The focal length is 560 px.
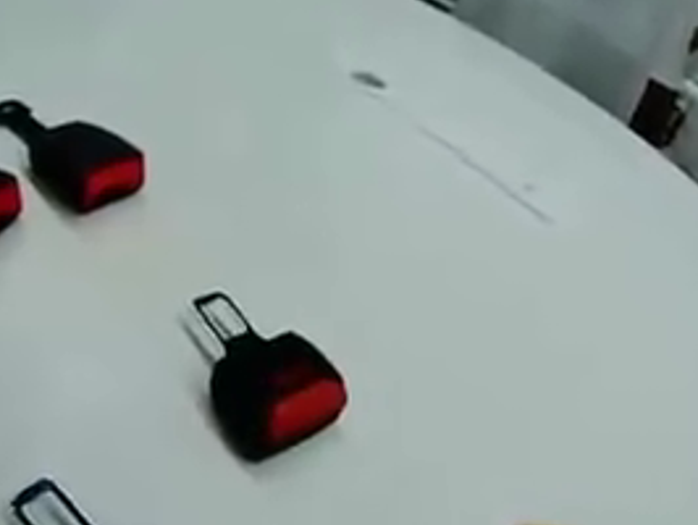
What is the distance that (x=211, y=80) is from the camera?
0.496 m

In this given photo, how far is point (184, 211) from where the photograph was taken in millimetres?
336

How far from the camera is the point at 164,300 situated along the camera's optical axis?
27.6cm

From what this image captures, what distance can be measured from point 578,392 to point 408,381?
0.452 feet

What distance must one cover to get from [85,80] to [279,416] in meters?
0.365

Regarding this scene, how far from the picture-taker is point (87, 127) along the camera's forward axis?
0.322m

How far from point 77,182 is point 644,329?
0.463 metres

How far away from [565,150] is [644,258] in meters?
0.204

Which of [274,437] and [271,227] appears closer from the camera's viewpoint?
[274,437]

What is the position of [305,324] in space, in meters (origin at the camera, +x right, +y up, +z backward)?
(-0.023, -0.033, -0.300)

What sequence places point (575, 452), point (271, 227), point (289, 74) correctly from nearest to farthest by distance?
point (575, 452)
point (271, 227)
point (289, 74)

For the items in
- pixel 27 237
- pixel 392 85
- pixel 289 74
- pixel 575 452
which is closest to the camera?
pixel 27 237

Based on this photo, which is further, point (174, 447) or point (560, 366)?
point (560, 366)

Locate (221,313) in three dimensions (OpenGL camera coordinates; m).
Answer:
(-0.066, -0.027, -0.282)

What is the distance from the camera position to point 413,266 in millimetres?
375

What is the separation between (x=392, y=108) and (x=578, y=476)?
41.3 cm

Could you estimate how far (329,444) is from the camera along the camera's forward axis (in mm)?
249

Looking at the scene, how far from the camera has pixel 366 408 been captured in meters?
0.273

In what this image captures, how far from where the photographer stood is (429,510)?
0.242 m

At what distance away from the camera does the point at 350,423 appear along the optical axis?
10.32 inches

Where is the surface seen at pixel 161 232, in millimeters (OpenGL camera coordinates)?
(-110, 18, -314)

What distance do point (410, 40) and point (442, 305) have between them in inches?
24.56

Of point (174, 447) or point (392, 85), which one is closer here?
point (174, 447)
